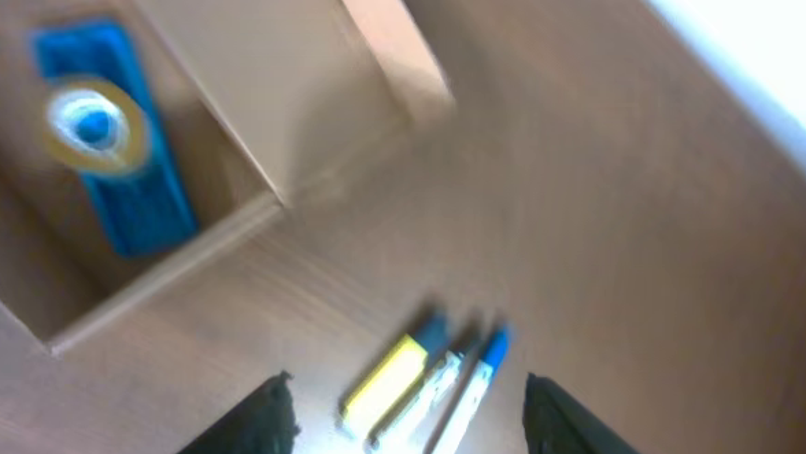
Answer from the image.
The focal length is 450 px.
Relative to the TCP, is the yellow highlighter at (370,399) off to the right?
No.
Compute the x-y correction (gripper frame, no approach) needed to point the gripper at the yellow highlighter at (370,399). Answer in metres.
Left 0.033m, down 0.193m.
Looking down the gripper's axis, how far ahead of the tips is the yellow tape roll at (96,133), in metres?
0.198m.
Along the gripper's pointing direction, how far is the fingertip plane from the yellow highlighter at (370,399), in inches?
7.6in.
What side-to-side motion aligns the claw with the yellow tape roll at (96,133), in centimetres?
Left 19.5cm.
